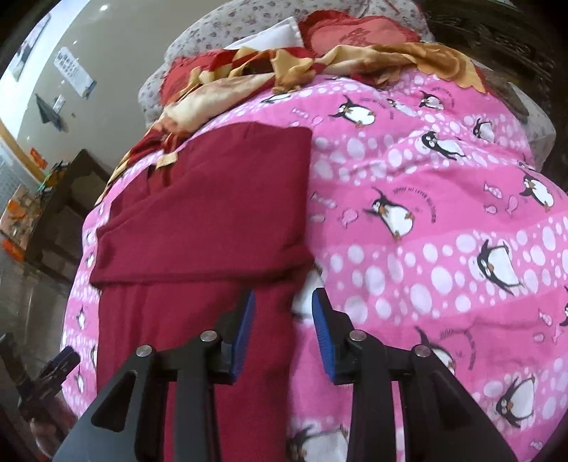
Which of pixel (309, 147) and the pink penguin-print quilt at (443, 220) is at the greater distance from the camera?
Between the pink penguin-print quilt at (443, 220) and pixel (309, 147), the one that lies farther from the camera is pixel (309, 147).
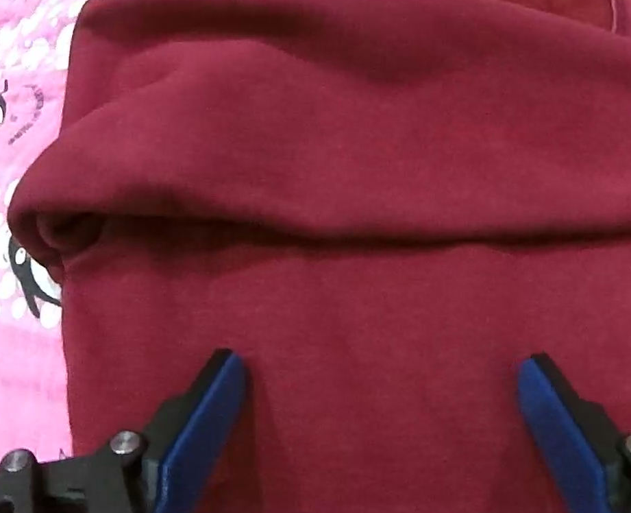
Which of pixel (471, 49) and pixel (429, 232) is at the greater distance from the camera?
Between pixel (429, 232) and pixel (471, 49), the one that lies farther from the camera is pixel (471, 49).
